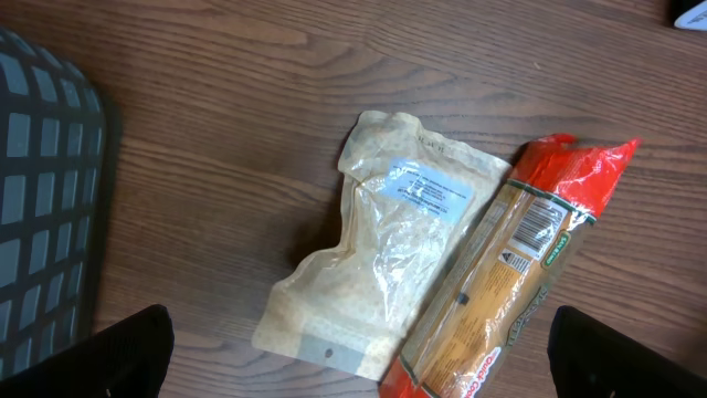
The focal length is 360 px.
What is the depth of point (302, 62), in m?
0.307
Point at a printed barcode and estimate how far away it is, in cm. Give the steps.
Position in the image: (536, 231)
Endpoints: (524, 251), (553, 203)
Apparent size = sqrt((553 - 524)^2 + (251 - 203)^2) = 56 px
Real size ≈ 4.2 cm
Depth = focal length * real size / apparent size = 360 * 4.2 / 56 = 27.0 cm
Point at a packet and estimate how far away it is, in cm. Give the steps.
Position in the image: (421, 180)
Endpoints: (323, 363), (439, 133)
Apparent size = sqrt((439 - 323)^2 + (363 - 133)^2) = 258 px
Real size ≈ 22.4 cm
Depth = focal length * real size / apparent size = 360 * 22.4 / 258 = 31.3 cm
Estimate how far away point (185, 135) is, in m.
0.312
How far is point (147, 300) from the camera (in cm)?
32.9
